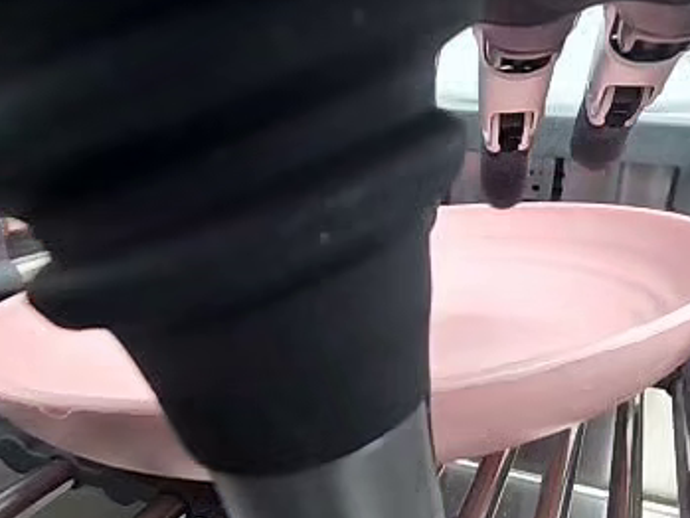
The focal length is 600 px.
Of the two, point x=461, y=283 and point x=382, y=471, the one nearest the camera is point x=382, y=471.
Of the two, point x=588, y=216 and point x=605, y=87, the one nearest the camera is point x=605, y=87.
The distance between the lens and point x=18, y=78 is 1.8 in.
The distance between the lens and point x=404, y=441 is 2.3 in.
